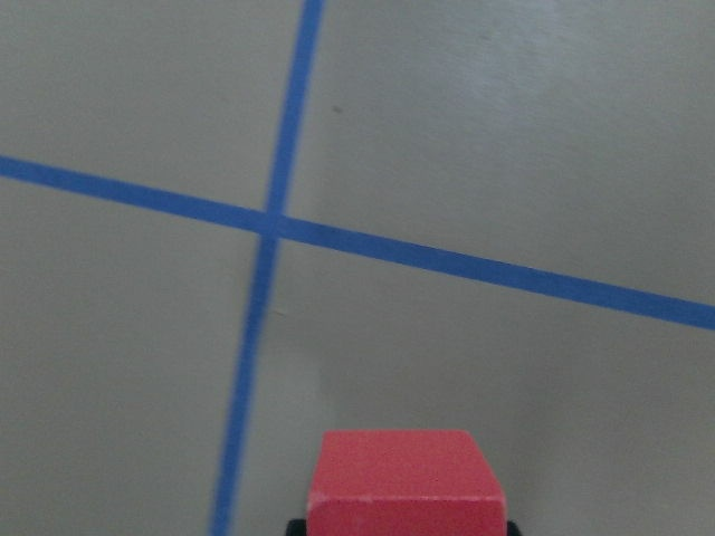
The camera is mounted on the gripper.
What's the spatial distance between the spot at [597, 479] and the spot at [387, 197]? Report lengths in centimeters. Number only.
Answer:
15.3
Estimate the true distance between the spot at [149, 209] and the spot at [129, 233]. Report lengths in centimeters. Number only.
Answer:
1.6
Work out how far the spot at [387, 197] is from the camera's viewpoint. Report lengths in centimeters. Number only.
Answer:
23.6
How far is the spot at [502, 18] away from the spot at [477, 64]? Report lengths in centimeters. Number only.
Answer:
2.4
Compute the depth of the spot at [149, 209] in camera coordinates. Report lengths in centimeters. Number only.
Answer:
24.8
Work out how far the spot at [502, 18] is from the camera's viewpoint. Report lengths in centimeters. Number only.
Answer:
23.4
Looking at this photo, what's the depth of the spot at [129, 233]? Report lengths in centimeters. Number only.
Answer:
24.9
